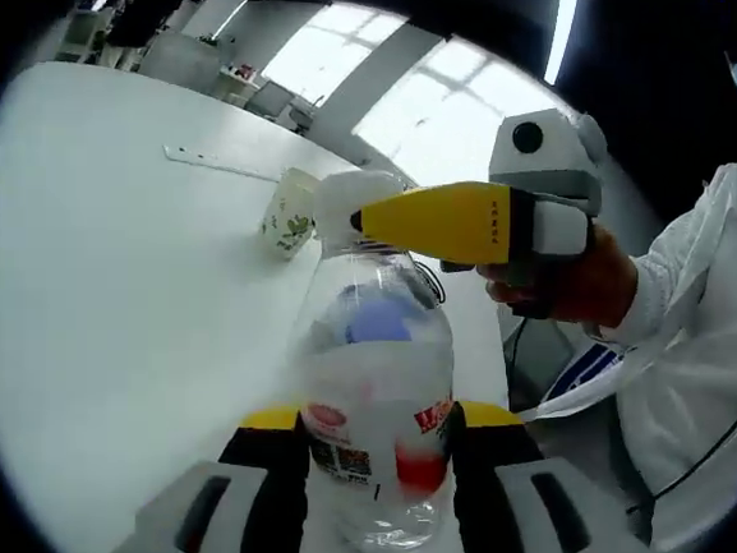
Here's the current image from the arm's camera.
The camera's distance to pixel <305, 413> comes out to 88 millimeters.
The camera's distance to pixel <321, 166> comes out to 826 millimeters.
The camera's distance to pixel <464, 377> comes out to 352 millimeters.
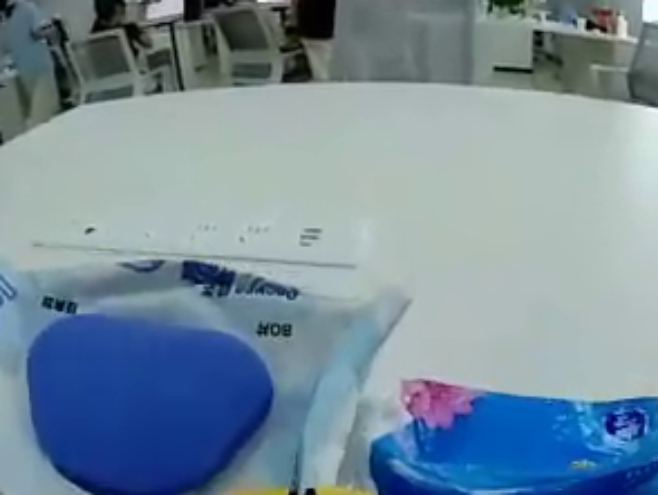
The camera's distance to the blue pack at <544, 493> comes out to 131 millimeters.
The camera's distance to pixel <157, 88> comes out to 2998 millimeters.
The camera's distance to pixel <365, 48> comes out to 1382 millimeters.
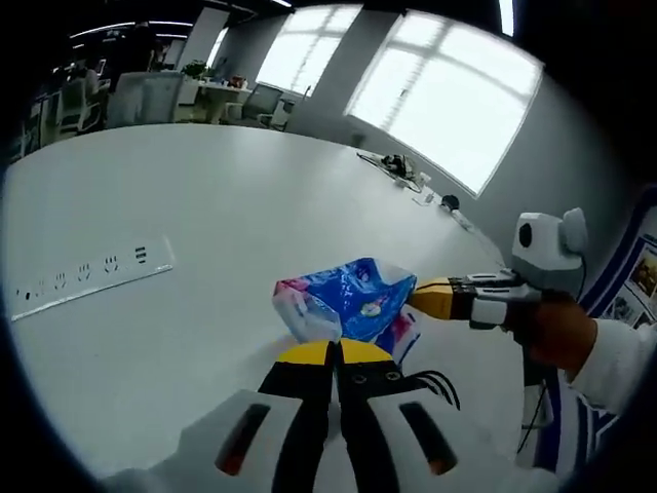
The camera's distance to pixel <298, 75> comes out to 2551 millimeters.
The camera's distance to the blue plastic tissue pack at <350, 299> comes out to 152 millimeters.
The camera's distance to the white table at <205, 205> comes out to 282 millimeters.
